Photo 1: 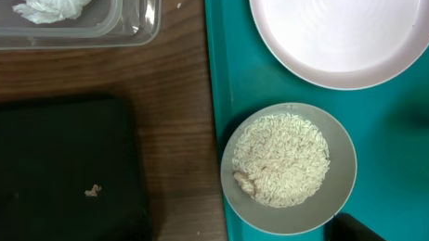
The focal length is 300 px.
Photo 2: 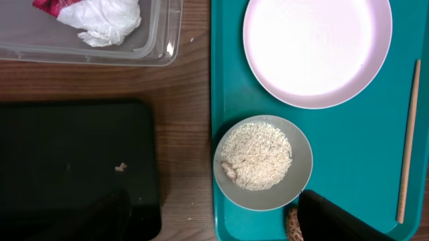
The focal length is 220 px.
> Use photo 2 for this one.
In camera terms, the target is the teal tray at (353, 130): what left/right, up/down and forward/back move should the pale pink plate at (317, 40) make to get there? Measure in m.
right by 0.062 metres; down by 0.119 metres; forward by 0.023 metres
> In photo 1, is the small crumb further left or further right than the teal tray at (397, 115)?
left
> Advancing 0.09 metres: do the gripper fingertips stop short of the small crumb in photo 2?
yes
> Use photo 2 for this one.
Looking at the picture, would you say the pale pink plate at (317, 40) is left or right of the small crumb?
right
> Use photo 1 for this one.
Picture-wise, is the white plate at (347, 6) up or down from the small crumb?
up
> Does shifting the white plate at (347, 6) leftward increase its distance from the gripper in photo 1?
no
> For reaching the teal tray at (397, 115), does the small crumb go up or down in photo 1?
up
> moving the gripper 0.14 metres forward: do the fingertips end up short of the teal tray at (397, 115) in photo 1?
yes
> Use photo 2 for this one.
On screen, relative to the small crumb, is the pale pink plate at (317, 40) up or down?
up
